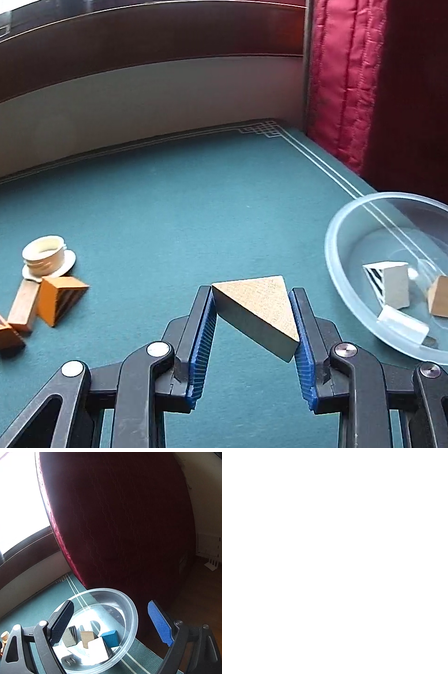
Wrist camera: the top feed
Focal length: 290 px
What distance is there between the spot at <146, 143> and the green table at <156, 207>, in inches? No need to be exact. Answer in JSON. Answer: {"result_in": 8}
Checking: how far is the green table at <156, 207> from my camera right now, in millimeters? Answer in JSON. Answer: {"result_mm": 361}
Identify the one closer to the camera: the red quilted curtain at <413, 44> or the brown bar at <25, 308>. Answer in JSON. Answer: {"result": "brown bar"}
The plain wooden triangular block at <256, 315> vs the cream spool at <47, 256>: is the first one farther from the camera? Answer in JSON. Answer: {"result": false}
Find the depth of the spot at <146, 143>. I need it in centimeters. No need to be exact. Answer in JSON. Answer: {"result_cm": 51}
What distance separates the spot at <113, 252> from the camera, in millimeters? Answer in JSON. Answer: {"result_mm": 302}
